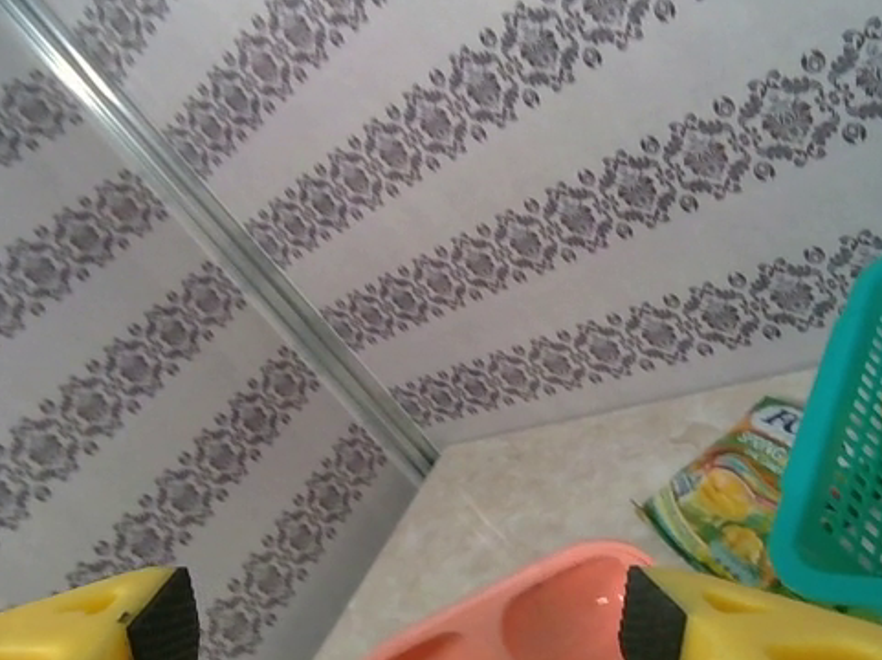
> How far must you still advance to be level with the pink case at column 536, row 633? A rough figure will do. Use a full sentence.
Only counting the approach direction, the pink case at column 536, row 633 is forward of the fingertip plane by 2 centimetres.
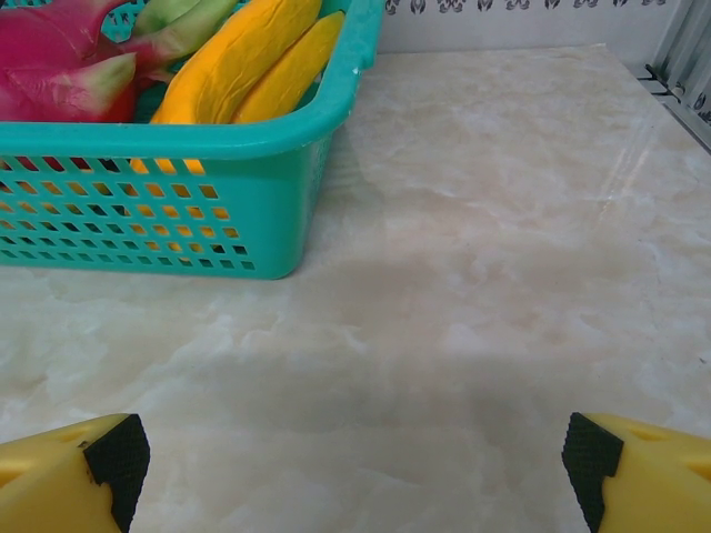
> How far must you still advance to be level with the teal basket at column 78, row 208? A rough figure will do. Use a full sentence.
Only counting the approach direction, the teal basket at column 78, row 208 is forward of the fingertip plane by 11 centimetres.
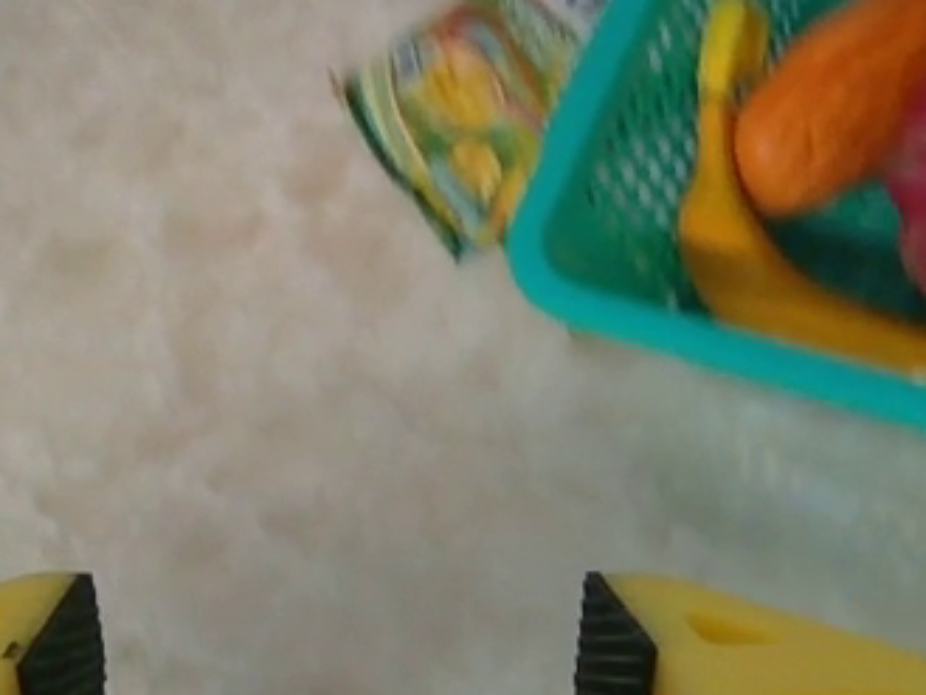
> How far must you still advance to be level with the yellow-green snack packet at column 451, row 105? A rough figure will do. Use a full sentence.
Only counting the approach direction, the yellow-green snack packet at column 451, row 105 is forward of the fingertip plane by 42 centimetres.
